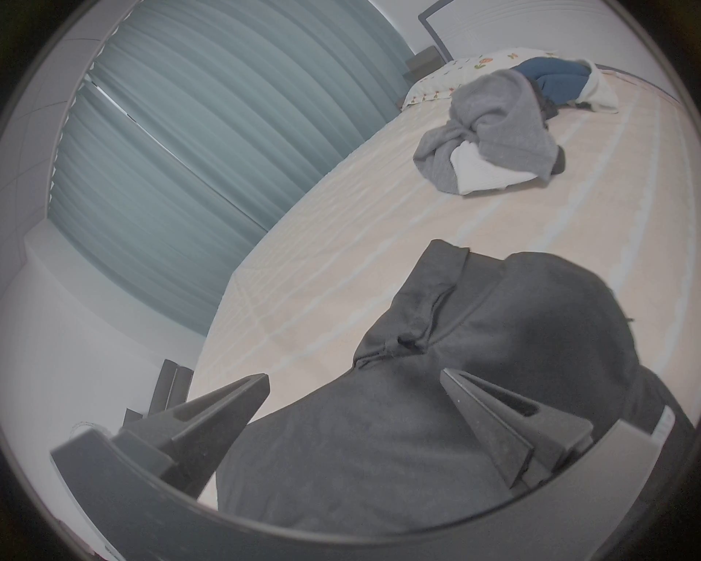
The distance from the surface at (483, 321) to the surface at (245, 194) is 1504 millimeters.
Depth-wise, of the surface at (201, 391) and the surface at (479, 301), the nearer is the surface at (479, 301).
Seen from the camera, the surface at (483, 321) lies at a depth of 122 millimeters.
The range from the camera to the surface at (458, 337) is 134 millimeters.
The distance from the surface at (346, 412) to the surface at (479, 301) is 153 millimeters.
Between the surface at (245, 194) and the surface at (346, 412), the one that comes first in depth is the surface at (346, 412).
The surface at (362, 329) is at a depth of 215 millimeters.
